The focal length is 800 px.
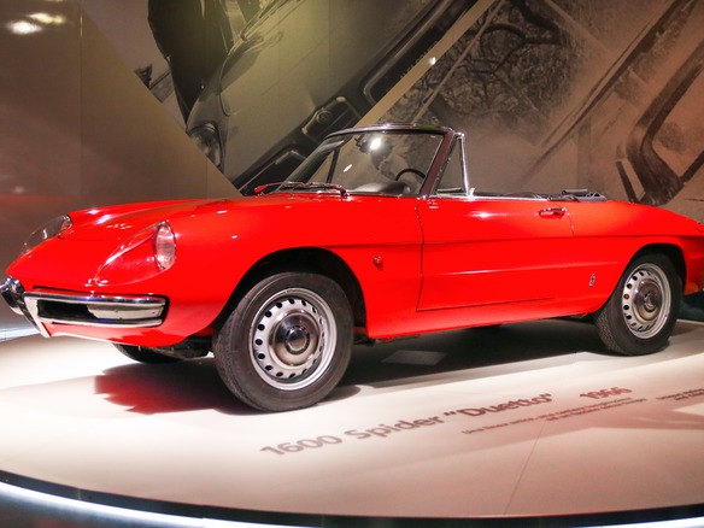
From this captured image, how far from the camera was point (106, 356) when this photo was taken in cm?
542

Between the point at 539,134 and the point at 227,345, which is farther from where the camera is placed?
the point at 539,134

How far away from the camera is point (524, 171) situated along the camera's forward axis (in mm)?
7550

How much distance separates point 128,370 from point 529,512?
3.03 m

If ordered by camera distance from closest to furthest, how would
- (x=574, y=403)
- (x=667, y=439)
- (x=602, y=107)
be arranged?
(x=667, y=439) → (x=574, y=403) → (x=602, y=107)

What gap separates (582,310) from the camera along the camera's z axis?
202 inches

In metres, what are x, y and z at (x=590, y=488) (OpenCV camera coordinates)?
(0.85, 0.80, 2.80)

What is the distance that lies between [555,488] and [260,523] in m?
1.03

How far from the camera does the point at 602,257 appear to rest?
5112 millimetres

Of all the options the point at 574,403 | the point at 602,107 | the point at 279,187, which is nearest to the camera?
the point at 574,403

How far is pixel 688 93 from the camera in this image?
6.82m

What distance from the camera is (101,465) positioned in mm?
3122

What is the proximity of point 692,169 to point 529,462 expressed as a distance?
4.68 metres

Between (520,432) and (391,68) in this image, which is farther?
(391,68)

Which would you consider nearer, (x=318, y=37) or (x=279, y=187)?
(x=279, y=187)

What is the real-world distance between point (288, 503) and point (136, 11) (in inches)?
232

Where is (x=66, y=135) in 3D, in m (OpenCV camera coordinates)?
(-2.50, -1.13, 7.10)

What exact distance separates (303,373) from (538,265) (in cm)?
167

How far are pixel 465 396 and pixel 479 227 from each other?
0.96m

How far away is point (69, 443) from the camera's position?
11.3 feet

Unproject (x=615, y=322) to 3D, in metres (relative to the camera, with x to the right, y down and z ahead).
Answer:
(1.76, 0.39, 5.26)

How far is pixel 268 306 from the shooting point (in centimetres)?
384

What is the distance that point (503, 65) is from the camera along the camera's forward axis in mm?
7624
